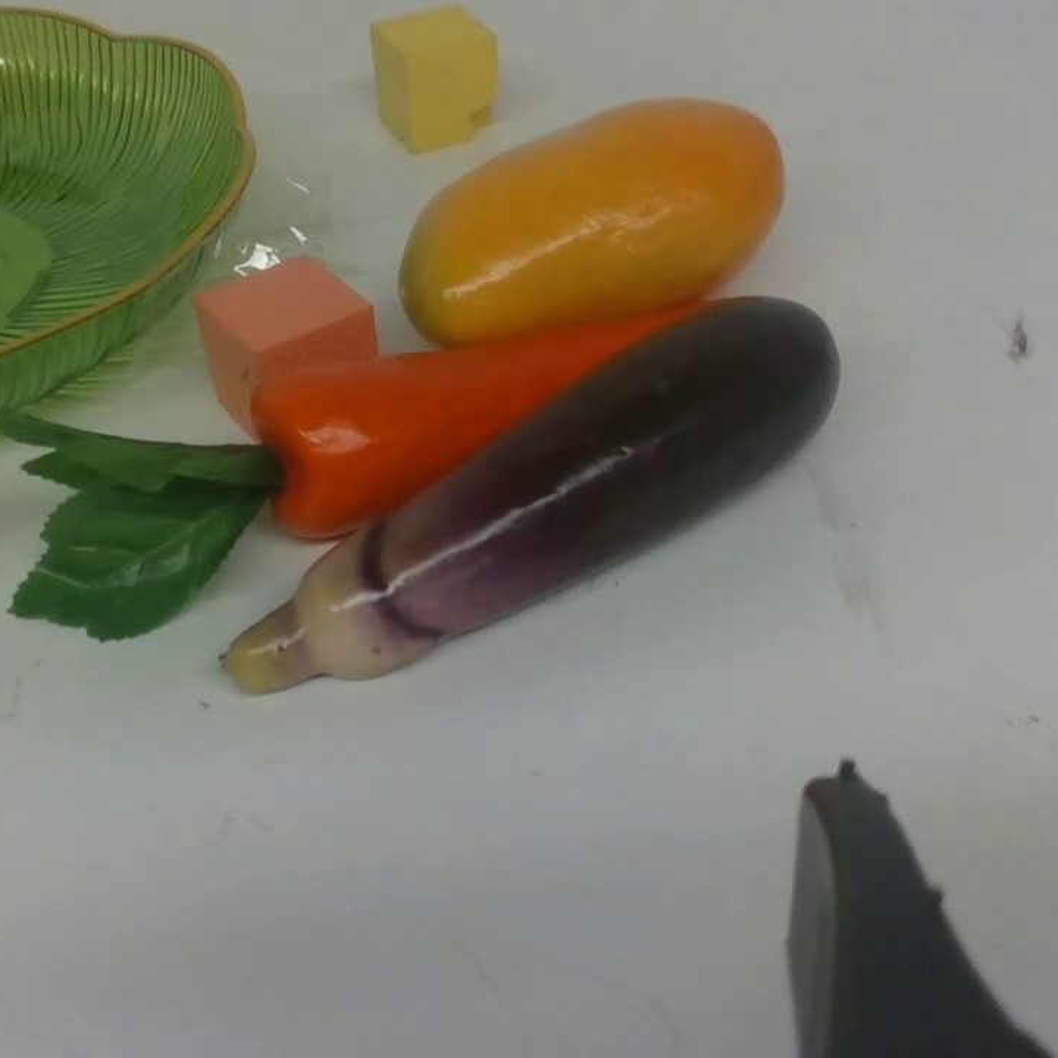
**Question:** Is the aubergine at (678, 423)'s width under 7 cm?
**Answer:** Yes

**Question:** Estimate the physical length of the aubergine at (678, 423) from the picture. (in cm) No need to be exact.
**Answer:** 16 cm

